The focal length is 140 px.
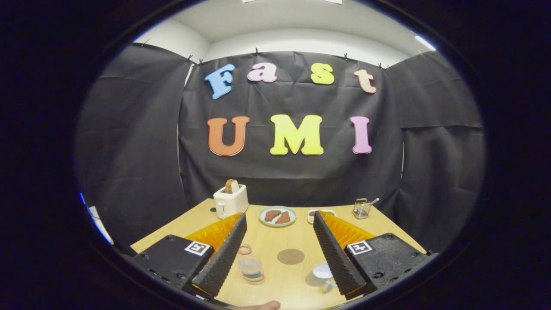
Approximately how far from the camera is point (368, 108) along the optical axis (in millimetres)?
851

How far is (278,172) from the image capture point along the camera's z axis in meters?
0.899

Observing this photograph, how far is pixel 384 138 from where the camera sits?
2.806ft

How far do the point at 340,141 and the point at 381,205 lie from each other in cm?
69.3

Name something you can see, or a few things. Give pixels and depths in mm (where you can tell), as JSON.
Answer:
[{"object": "round brown coaster", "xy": [291, 256], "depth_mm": 361}, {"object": "wooden table", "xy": [275, 241], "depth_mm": 462}, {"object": "small clear bottle", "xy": [250, 266]}, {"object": "white toaster", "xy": [231, 201], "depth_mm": 611}, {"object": "white cup", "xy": [323, 273]}, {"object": "pale green plate", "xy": [277, 216], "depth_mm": 695}]

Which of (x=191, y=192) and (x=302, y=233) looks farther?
(x=191, y=192)

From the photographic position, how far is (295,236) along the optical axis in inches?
19.61

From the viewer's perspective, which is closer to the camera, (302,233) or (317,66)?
(302,233)

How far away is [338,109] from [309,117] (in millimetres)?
237

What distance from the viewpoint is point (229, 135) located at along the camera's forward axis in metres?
0.910

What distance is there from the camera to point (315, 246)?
1.362ft

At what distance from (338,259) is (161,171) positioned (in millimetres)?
1070

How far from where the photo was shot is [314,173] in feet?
2.910

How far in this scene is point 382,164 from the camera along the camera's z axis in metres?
0.863

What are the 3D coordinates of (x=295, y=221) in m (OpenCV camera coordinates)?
(0.076, 0.350, 0.639)

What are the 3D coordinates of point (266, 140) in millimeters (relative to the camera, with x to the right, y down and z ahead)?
(-87, -149, 903)

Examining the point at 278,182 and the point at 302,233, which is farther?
the point at 278,182

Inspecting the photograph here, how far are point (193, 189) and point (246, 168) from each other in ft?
1.666
